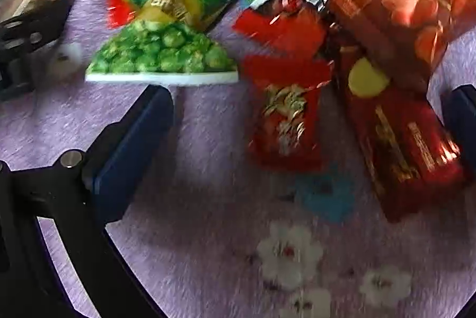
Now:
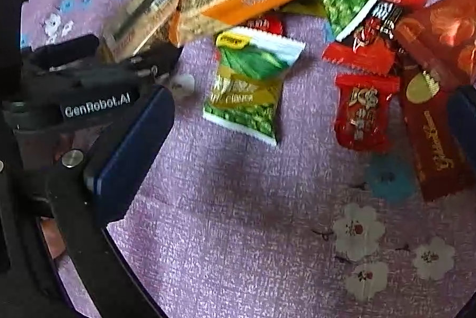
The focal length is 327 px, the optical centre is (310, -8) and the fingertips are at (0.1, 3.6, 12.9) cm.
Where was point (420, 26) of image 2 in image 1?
out of view
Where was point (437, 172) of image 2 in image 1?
[399, 183]
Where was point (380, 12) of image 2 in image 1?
out of view
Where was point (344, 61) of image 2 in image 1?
[261, 36]
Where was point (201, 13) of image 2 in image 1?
out of view
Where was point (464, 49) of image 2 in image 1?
[424, 30]
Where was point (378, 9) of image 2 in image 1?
out of view
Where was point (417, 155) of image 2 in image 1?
[370, 163]
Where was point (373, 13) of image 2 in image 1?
out of view
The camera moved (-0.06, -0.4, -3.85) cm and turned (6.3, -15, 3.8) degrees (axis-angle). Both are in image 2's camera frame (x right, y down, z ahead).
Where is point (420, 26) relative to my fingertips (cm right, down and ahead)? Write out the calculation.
In image 1: out of view, so can't triangulate
Depth ~ 14.7 cm
Right of the camera ~ 5.2 cm
Down from the camera ~ 1.6 cm
Offset = (right, down, depth) - fingertips = (5.2, 1.6, 14.7) - (0.1, 3.6, 12.9) = (5.1, -2.0, 1.8) cm
Is that point where the fingertips would close? no
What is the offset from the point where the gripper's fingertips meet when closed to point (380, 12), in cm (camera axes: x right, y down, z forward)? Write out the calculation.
In image 1: out of view, so can't triangulate
Depth ~ 16.4 cm
Right of the camera = (x - centre x) * depth / focal length = (380 - 310) * 16.4 / 327 = 3.5 cm
Down from the camera = (y - centre y) * depth / focal length = (12 - (-8)) * 16.4 / 327 = 1.0 cm
Offset = (right, down, depth) - fingertips = (3.5, 1.0, 16.4) - (0.1, 3.6, 12.9) = (3.4, -2.6, 3.5) cm
Is that point where the fingertips would close? no
